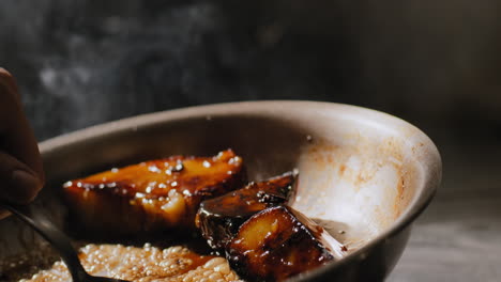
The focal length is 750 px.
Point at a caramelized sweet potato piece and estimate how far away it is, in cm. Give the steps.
Pixel: (152, 192)
Endpoints: (73, 209), (244, 173)
Span in pixels = sqrt((244 - 73)^2 + (209 - 173)^2) = 175 px
Actual span: about 9.5 cm
Depth = focal length * actual span / span in pixels = 750 * 9.5 / 175 = 40.7 cm
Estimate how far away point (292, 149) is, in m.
0.43
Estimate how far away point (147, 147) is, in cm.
45.1
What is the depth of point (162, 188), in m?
0.40
